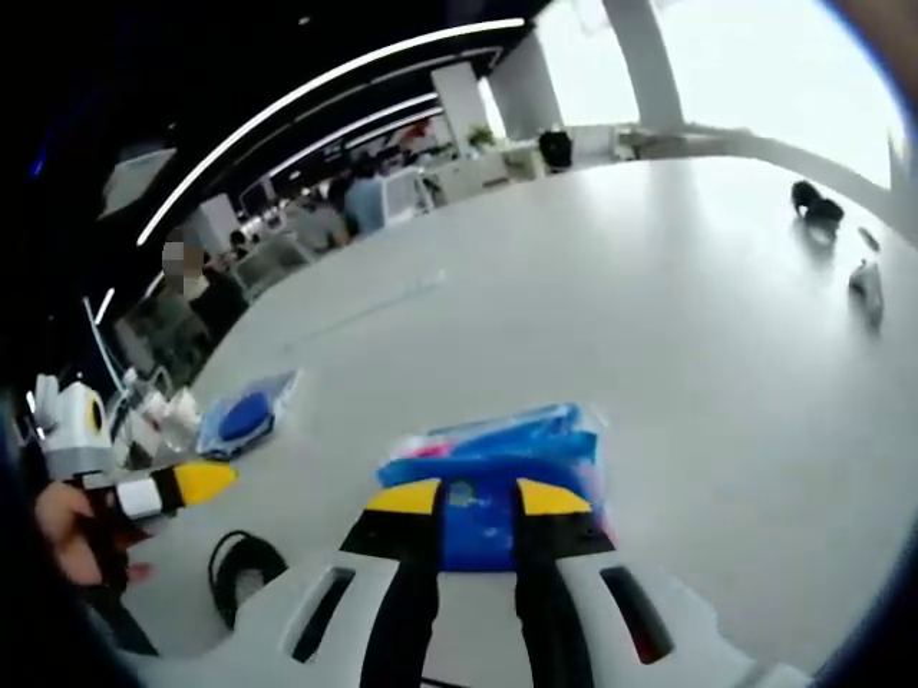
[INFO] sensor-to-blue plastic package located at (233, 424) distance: 313 millimeters
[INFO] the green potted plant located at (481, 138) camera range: 2867 millimeters
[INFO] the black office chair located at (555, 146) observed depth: 1819 millimeters
